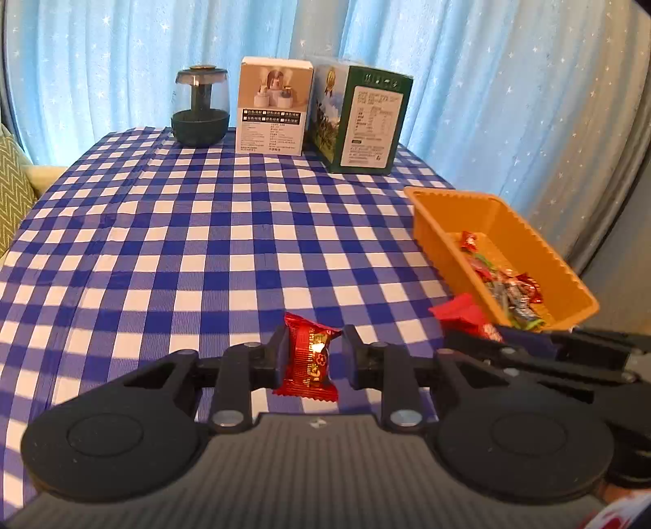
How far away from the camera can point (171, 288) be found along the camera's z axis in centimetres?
29.1

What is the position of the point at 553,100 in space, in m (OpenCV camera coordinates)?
(0.777, -0.516, 0.666)

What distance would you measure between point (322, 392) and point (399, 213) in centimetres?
38.5

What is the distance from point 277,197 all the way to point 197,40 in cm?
61.3

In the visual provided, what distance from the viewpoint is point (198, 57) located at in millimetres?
673

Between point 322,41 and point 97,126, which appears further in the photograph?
point 97,126

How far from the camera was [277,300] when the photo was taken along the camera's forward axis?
30.4 centimetres

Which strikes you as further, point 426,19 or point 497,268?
point 426,19

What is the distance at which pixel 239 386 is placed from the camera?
73mm

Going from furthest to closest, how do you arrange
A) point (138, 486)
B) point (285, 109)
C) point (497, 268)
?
point (285, 109) > point (497, 268) > point (138, 486)

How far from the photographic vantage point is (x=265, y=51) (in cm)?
72.1

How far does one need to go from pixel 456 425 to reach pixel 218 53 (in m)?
0.910

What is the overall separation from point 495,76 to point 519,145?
0.244 meters

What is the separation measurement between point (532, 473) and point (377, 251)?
0.361 meters

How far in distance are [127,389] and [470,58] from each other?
96.7 cm

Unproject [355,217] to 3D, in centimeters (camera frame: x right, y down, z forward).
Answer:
(5.6, -5.8, 44.0)

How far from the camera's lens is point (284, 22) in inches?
26.11

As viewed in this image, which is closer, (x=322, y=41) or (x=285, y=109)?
(x=285, y=109)

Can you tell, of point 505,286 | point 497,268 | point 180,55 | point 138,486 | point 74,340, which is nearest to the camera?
point 138,486

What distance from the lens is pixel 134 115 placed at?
79.5cm

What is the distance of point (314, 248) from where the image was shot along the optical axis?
14.83 inches

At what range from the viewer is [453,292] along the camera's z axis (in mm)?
342

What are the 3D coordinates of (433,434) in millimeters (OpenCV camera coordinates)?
(25, 38, 54)
